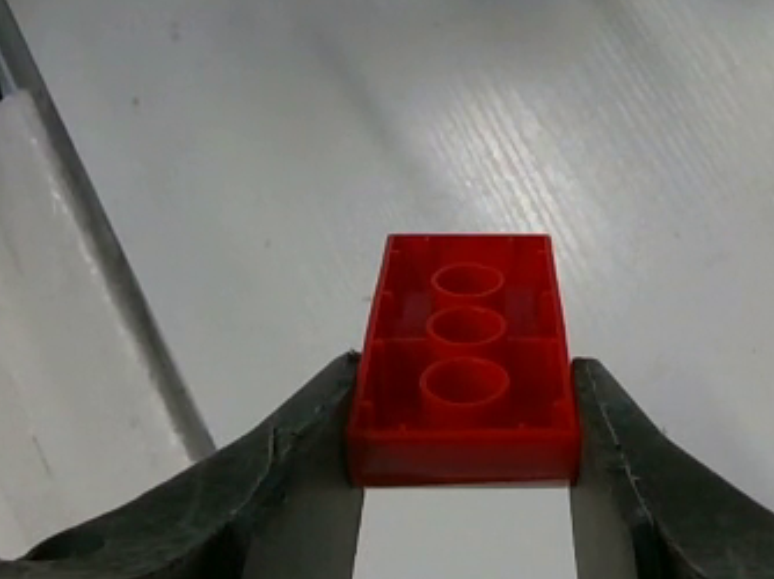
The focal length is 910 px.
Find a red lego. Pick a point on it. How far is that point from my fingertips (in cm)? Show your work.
Where the fingertips would meet: pixel (467, 377), depth ≈ 14.9 cm
Red lego: pixel (464, 401), depth ≈ 13.3 cm
Forward = object depth - fingertip depth = 13.3 - 14.9 = -1.6 cm
Right of the fingertips ≈ 0.0 cm
Down from the fingertips ≈ 0.2 cm
Straight-line distance = sqrt(forward^2 + right^2 + down^2) = sqrt((-1.6)^2 + 0.0^2 + 0.2^2) = 1.6 cm
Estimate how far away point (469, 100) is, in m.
0.378
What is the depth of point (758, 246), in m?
0.335
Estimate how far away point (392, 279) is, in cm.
15.9
